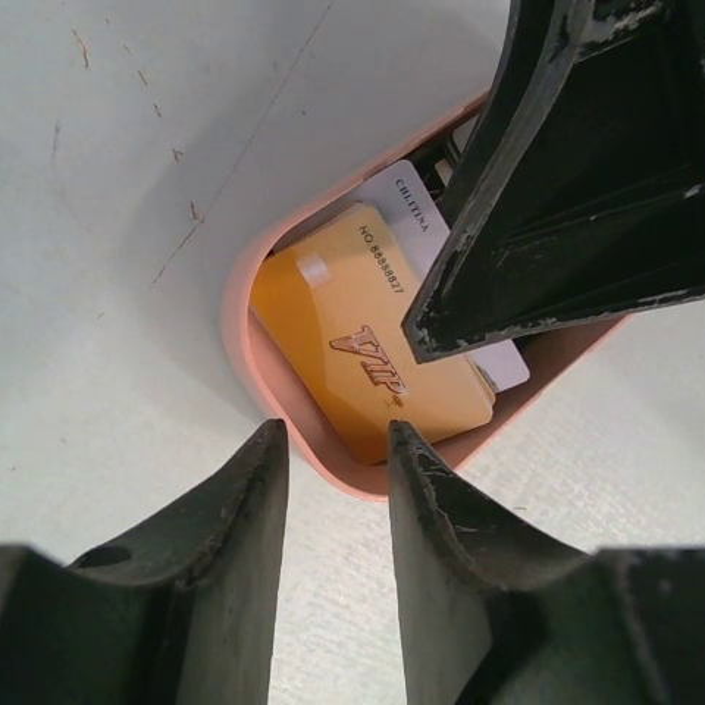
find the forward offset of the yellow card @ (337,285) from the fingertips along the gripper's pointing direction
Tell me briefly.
Roughly 6.7 centimetres ahead of the tips.
